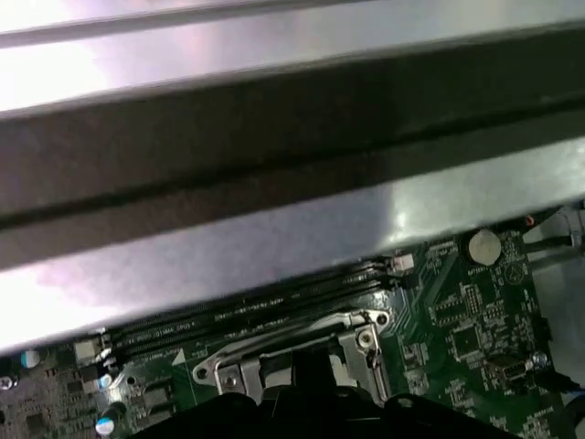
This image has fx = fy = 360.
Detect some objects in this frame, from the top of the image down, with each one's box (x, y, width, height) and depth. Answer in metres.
1. silver metal bar: [0, 0, 585, 117], 0.190 m
2. silver metal bar: [0, 138, 585, 213], 0.030 m
3. green circuit board: [0, 230, 575, 209], 0.198 m
4. black cable: [525, 236, 48, 17], 0.230 m
5. metal CPU socket bracket: [193, 309, 197, 96], 0.172 m
6. cylindrical capacitor: [20, 349, 26, 20], 0.154 m
7. cylindrical capacitor: [98, 373, 16, 17], 0.160 m
8. cylindrical capacitor: [95, 402, 31, 34], 0.158 m

